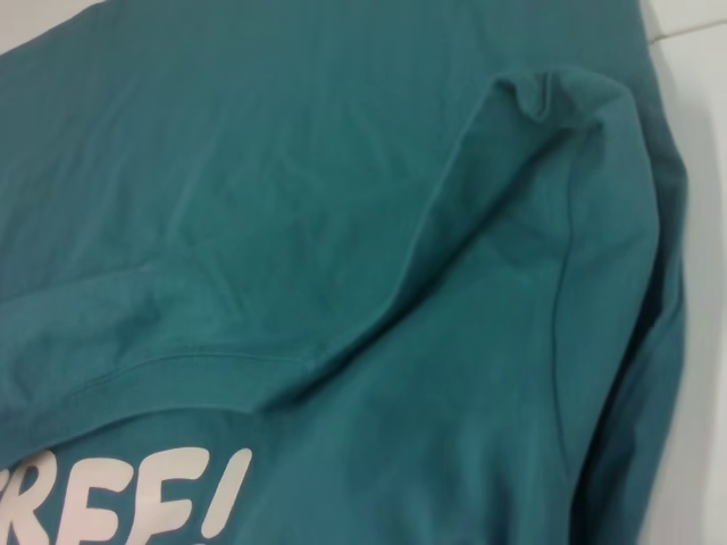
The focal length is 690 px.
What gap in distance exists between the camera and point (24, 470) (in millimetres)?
324

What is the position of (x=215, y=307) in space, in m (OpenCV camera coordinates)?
(-0.071, 0.015, 0.316)

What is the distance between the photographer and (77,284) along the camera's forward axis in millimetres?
368

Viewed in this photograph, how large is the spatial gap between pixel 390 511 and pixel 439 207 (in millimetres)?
112

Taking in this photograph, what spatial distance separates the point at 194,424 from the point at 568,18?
0.246 metres

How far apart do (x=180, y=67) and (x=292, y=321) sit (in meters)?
0.220

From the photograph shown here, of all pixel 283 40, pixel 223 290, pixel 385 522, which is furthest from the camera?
pixel 283 40

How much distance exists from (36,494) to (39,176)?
0.215 m

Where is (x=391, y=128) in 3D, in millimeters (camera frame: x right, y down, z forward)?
(10, -70, 330)

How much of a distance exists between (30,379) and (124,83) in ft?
0.671

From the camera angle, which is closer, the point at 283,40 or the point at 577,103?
the point at 577,103

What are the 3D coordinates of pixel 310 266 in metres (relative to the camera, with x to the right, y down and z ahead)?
(-0.027, -0.004, 0.307)

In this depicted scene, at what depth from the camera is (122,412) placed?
0.312 metres

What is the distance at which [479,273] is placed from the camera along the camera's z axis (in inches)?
10.66

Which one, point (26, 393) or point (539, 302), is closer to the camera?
point (539, 302)

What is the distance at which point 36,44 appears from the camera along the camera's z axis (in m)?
0.534

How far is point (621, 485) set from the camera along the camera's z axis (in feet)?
0.710

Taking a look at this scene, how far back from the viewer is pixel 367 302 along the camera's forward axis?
28.6cm

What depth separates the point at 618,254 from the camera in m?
0.248

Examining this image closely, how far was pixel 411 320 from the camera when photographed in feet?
0.894

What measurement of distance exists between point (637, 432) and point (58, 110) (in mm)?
420

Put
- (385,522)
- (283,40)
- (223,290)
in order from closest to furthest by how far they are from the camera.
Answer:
(385,522) < (223,290) < (283,40)

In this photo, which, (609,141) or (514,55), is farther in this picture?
(514,55)
